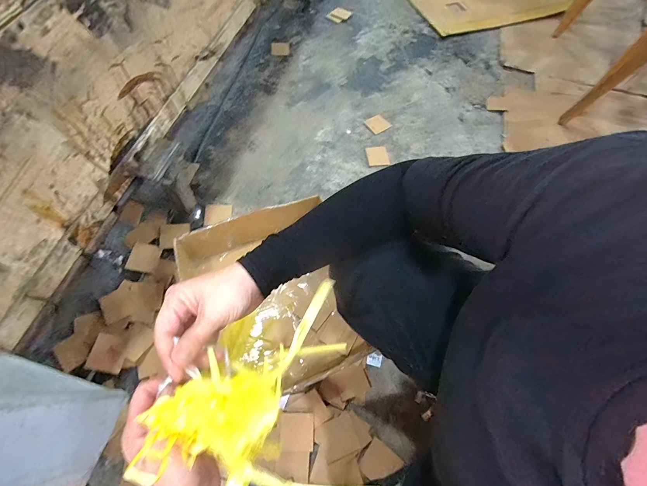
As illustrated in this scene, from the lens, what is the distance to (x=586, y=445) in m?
0.168

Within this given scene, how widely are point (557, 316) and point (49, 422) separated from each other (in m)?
0.455

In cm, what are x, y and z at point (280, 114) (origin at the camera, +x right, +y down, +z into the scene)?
(-14.3, -42.5, 101.3)

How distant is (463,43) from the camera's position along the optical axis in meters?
1.206

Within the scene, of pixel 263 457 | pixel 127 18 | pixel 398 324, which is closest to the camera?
pixel 398 324

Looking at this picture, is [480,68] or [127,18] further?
[480,68]

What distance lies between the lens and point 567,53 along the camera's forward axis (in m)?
1.217

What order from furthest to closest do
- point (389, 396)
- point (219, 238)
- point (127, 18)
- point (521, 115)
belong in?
point (521, 115)
point (219, 238)
point (389, 396)
point (127, 18)

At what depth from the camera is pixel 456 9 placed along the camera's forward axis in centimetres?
139.5

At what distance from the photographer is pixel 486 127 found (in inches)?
40.17

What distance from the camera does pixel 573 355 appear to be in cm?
18.3

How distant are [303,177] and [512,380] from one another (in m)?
0.773

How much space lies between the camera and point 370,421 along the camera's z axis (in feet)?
2.097

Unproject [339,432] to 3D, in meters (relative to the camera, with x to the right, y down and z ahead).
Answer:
(0.032, 0.378, 0.610)

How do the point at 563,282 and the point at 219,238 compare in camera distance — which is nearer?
the point at 563,282

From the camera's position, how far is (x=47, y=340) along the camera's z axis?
69.1 cm

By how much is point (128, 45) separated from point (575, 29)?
5.374 ft

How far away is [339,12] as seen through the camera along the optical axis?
1235 millimetres

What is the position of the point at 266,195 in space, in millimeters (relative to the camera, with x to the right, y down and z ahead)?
(-162, -136, 867)

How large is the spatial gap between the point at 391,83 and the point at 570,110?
0.589 m

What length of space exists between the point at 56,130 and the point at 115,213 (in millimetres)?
213

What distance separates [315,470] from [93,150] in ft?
2.287

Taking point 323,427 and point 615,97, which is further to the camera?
point 615,97
